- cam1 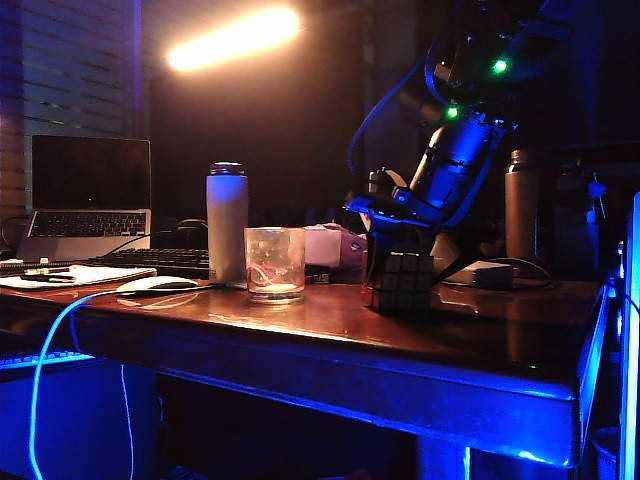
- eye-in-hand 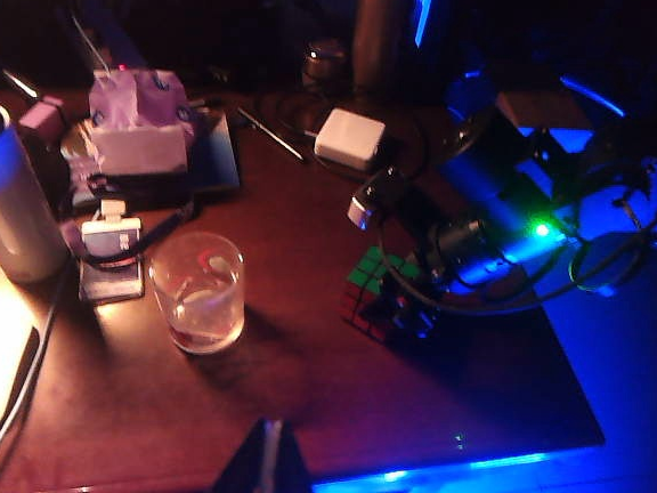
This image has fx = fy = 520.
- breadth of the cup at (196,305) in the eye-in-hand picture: 7.8cm
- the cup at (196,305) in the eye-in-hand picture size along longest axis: 11.6cm
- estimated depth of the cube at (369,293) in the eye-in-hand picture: 48.1cm
